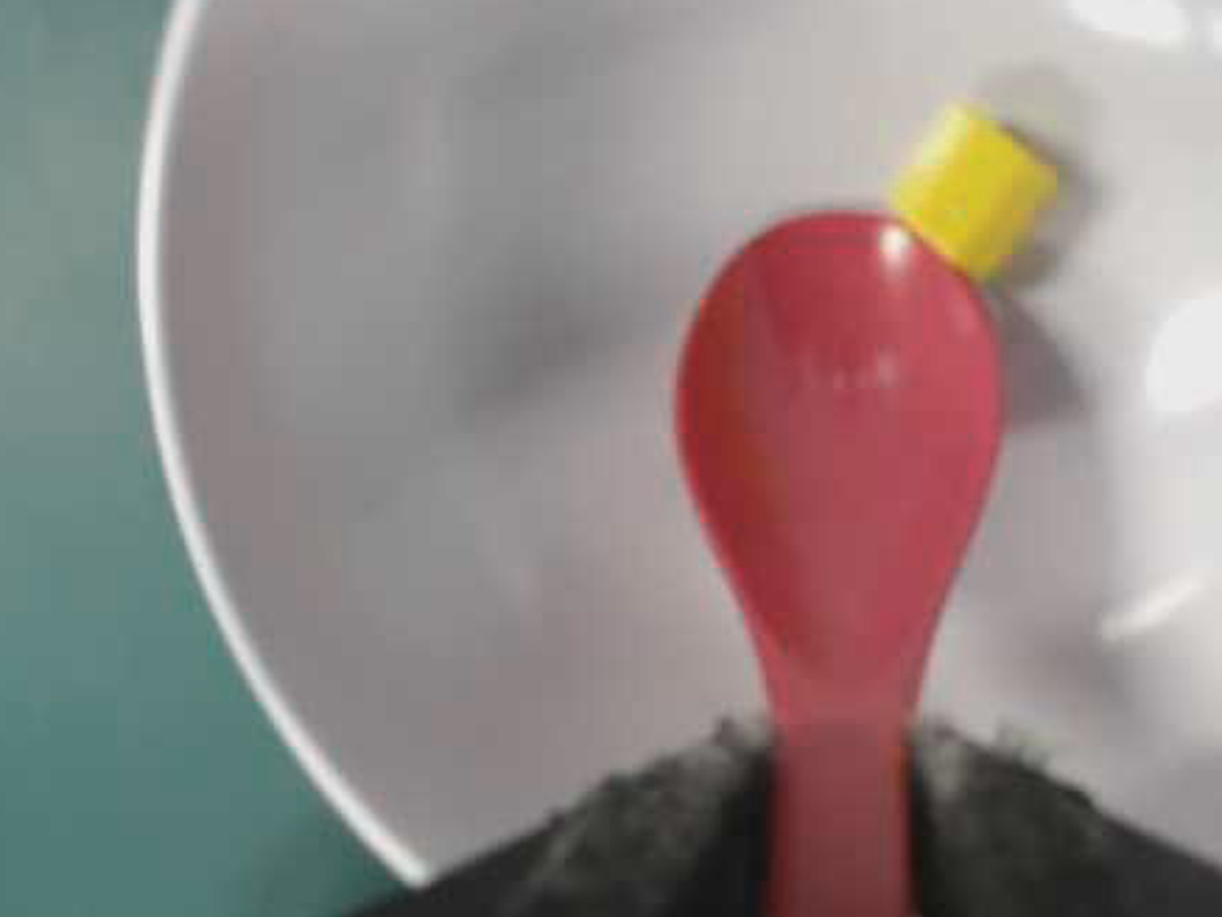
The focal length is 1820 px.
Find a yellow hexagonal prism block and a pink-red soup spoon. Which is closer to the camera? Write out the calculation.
Yellow hexagonal prism block: at (977, 183), depth ≈ 20.9 cm
Pink-red soup spoon: at (829, 515), depth ≈ 17.7 cm
Depths: 17.7 < 20.9
Closer: pink-red soup spoon
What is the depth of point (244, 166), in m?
0.187
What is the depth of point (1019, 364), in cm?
21.9
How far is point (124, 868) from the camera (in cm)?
26.2
